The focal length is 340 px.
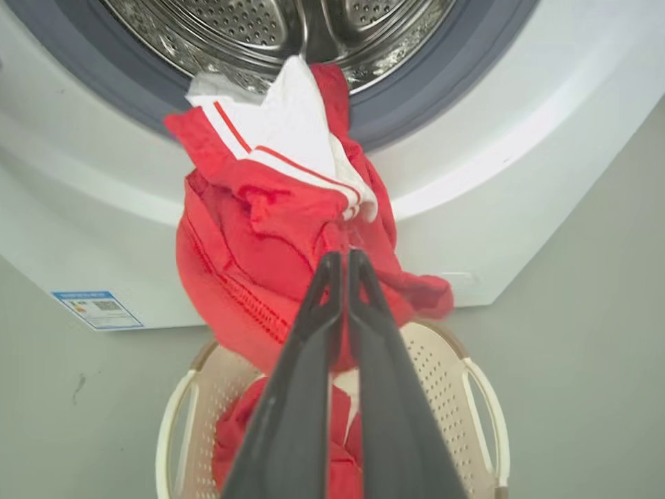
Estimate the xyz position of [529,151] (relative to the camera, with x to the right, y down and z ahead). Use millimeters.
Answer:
(174, -87, 288)

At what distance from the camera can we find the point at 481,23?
0.741ft

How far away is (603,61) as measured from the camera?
0.762 ft

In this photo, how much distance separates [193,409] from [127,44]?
0.348 metres

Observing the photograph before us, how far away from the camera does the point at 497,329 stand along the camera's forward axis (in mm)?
558

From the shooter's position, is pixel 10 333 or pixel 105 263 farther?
pixel 10 333

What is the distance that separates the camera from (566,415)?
475 millimetres

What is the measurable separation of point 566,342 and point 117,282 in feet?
2.186

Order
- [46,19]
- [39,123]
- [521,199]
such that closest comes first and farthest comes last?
[46,19] → [39,123] → [521,199]

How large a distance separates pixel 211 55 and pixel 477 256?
0.534 m

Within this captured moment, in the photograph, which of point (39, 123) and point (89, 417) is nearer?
point (39, 123)

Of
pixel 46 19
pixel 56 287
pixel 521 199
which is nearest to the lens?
pixel 46 19

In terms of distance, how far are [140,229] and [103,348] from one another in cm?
30.3

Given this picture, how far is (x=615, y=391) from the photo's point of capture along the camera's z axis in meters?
0.494

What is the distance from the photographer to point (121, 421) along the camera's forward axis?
476mm

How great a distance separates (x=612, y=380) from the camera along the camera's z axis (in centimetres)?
50.4

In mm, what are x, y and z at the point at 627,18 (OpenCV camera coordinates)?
(205, -161, 211)

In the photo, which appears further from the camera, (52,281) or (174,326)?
(174,326)

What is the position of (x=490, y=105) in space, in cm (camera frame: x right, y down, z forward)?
(13.2, -12.1, 27.5)

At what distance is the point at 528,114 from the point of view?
27.7cm

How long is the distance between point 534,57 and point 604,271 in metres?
0.574

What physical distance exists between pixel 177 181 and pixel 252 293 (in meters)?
0.212

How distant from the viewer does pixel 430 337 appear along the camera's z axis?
401mm
